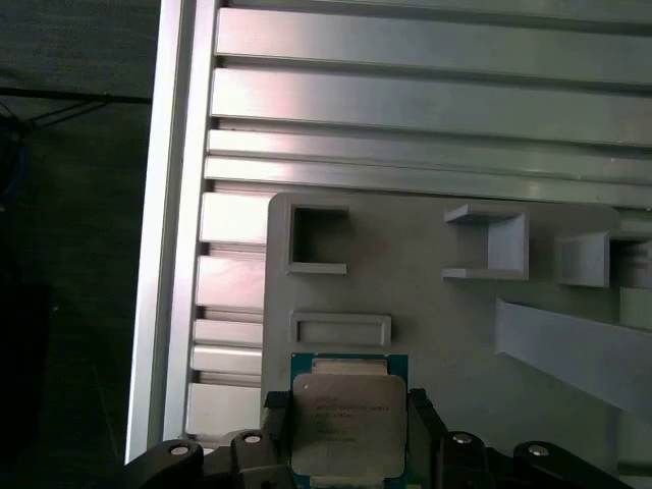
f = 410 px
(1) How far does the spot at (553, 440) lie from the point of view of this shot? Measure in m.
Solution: 0.242m.
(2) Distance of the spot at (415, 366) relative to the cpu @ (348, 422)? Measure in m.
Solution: 0.104m.
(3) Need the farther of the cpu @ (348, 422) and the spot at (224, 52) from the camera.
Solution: The spot at (224, 52).
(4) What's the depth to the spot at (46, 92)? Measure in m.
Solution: 0.917m.
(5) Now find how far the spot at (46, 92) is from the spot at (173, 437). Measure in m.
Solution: 0.982m.
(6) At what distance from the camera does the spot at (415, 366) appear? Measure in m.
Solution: 0.242m.
